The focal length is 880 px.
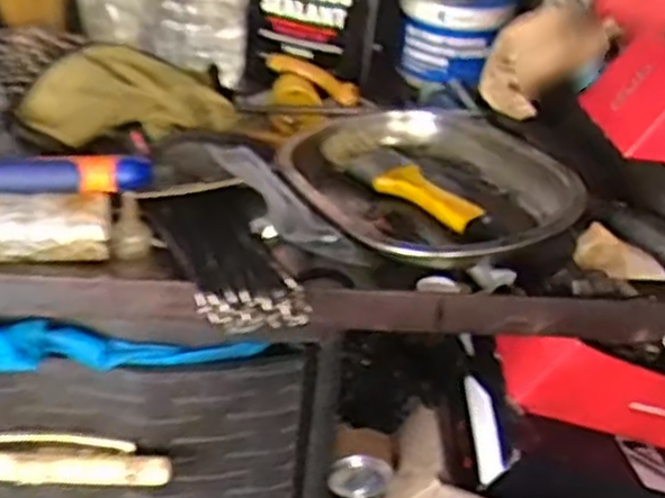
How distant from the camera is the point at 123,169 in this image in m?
0.506

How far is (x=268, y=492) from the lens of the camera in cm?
58.1

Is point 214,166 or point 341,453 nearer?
point 214,166

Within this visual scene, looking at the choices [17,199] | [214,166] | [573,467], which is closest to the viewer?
[17,199]

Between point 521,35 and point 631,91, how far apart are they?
3.86 inches

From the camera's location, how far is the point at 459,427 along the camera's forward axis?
74.7cm

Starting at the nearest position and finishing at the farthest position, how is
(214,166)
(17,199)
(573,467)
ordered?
1. (17,199)
2. (214,166)
3. (573,467)

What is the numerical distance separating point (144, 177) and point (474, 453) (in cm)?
36.0

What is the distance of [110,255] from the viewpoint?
20.07 inches

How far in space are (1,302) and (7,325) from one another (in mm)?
15

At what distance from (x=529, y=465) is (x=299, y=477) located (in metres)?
0.189

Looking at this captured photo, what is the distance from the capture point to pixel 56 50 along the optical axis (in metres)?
0.644

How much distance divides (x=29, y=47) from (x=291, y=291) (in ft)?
1.083

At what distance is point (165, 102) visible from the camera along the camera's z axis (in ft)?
1.918

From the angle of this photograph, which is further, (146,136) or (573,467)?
(573,467)

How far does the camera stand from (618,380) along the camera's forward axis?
659 millimetres

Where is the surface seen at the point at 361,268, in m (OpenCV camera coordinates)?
(0.017, 0.011, 0.519)

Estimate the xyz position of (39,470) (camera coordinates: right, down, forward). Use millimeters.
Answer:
(-170, 129, 514)

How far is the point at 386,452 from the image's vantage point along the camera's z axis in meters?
0.729

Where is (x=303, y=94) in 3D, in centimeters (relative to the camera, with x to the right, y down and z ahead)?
(-2.3, -11.9, 67.4)

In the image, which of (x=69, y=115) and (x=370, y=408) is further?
(x=370, y=408)

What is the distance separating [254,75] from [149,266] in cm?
28.4

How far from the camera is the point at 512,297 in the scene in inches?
18.93
